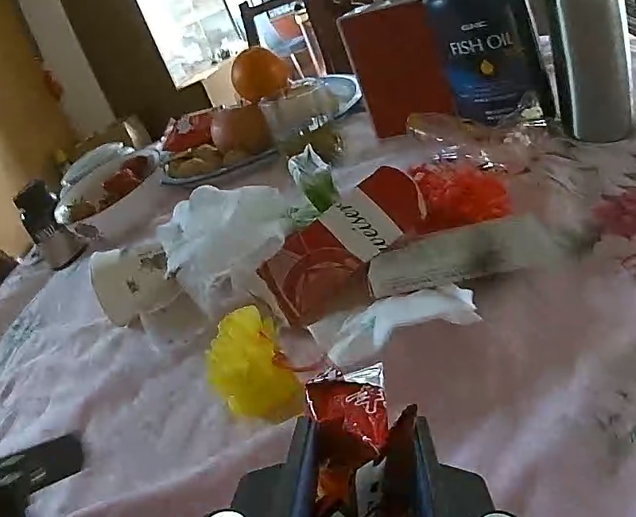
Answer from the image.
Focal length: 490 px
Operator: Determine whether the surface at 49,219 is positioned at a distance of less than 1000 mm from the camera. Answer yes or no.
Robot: Yes.
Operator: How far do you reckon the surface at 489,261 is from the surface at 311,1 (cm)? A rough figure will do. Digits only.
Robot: 117
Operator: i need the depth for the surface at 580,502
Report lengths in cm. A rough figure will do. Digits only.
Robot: 14
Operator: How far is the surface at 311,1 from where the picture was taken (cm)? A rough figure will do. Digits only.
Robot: 120
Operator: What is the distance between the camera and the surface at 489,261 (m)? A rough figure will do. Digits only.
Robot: 0.26
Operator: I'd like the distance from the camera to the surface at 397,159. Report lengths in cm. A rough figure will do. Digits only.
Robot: 45
